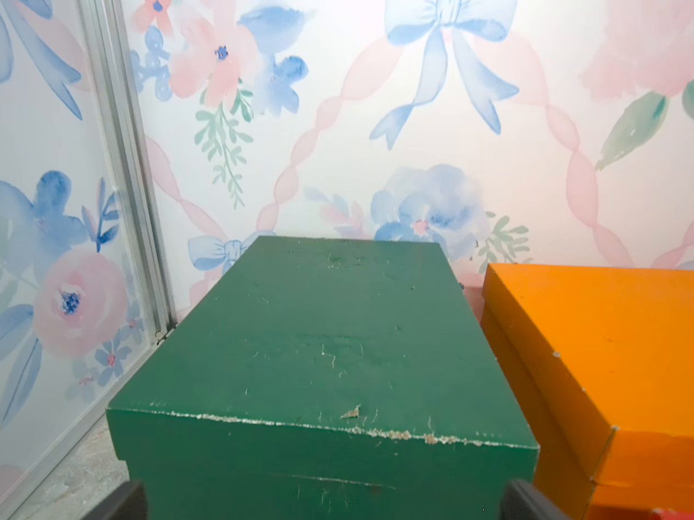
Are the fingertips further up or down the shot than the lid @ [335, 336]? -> down
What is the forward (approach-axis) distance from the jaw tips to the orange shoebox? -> 12.6 centimetres
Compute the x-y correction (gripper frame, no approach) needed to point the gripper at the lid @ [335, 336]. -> right by 0.7 centimetres and down by 7.6 centimetres
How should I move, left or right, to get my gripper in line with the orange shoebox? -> right
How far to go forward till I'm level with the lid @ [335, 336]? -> 17.7 centimetres
